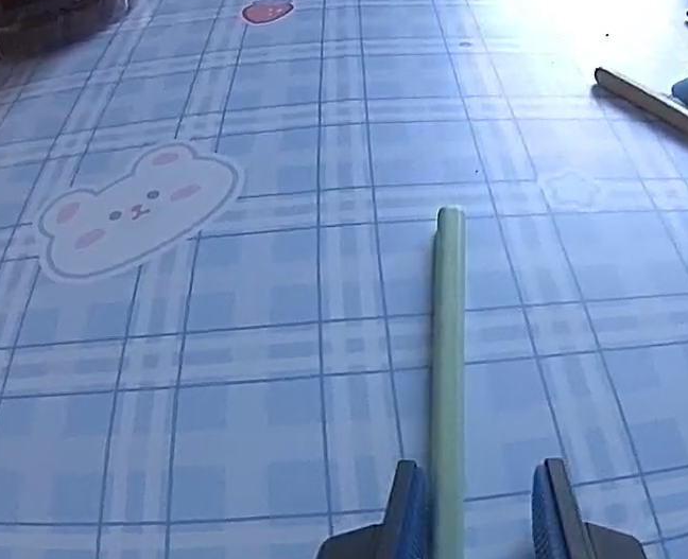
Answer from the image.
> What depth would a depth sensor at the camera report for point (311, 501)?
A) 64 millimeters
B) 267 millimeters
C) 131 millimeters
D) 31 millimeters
C
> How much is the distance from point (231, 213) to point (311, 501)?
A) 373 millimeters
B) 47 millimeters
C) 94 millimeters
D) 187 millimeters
C
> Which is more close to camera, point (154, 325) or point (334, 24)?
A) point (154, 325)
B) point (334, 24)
A
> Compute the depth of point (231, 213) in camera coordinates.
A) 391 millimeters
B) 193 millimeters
B
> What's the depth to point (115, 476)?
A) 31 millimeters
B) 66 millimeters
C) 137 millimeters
C
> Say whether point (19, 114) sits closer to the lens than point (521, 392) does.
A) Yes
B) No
B
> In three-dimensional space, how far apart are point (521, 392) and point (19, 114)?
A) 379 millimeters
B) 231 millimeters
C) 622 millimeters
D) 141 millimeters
B
